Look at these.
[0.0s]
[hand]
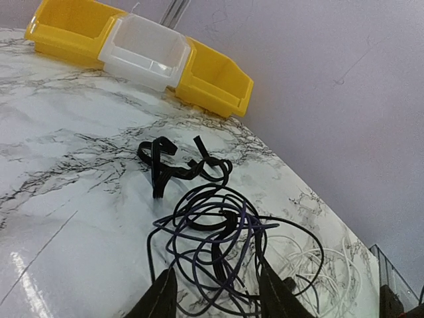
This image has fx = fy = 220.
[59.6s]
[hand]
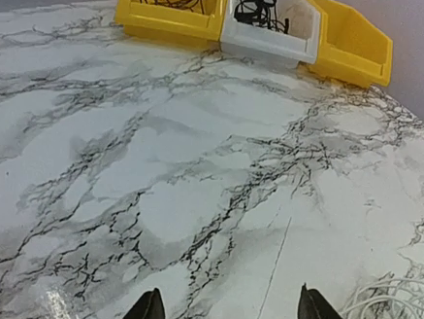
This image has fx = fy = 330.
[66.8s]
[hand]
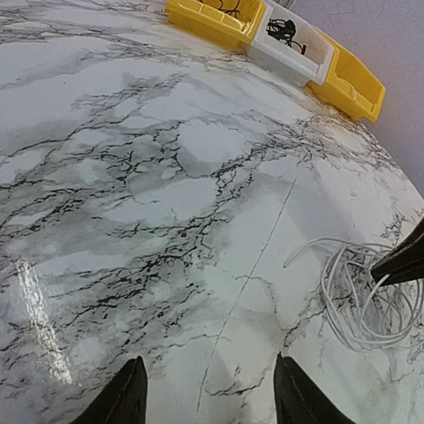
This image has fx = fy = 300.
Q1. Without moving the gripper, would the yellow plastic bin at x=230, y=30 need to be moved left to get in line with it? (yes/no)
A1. Yes

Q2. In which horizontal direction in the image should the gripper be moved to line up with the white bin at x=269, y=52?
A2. right

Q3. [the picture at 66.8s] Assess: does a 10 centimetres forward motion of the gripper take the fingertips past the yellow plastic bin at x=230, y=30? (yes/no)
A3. No

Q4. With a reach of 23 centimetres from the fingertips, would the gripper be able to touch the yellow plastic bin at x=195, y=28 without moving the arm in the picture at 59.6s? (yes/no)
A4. No

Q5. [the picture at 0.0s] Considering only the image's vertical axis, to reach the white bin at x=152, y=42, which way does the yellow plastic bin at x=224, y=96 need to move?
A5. up

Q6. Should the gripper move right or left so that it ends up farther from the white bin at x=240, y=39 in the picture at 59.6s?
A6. left

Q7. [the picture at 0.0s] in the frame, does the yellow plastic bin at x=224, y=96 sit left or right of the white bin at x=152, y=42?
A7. right

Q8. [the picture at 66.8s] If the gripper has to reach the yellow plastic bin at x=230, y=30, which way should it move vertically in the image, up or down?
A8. up

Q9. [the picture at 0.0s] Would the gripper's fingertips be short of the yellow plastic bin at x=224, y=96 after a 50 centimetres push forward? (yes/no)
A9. No

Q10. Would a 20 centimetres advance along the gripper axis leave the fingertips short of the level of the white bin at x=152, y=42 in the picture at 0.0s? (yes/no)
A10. Yes

